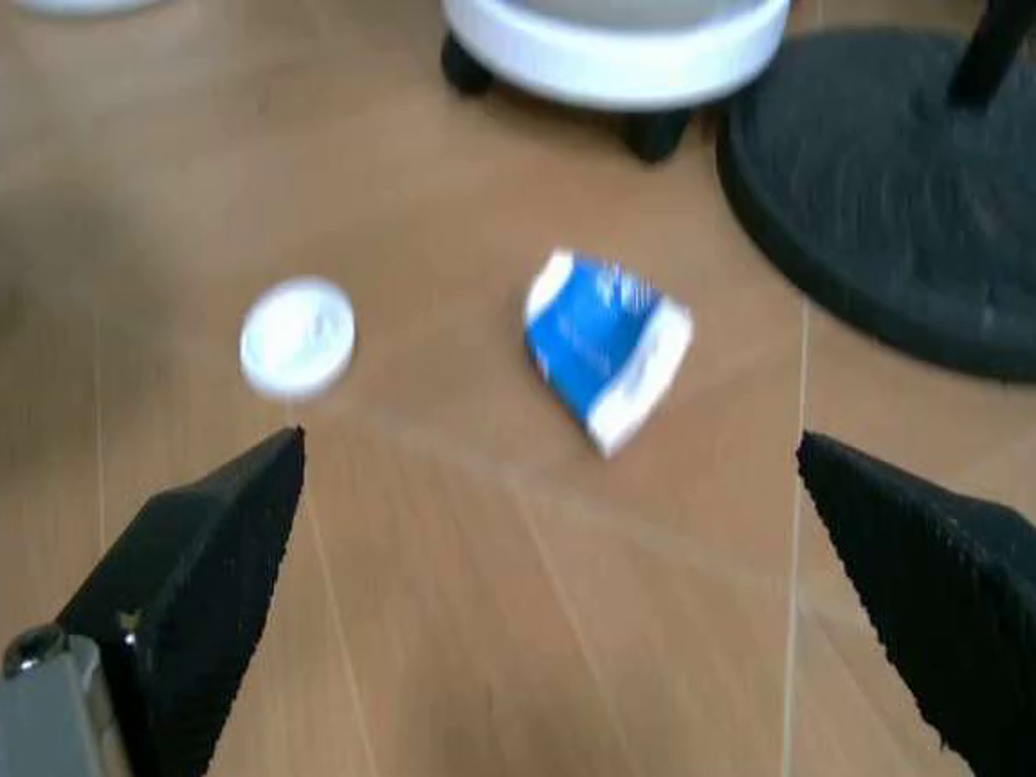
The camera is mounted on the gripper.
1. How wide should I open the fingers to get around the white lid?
10 centimeters
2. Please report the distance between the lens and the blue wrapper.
45 centimeters
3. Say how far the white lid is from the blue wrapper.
25 centimeters
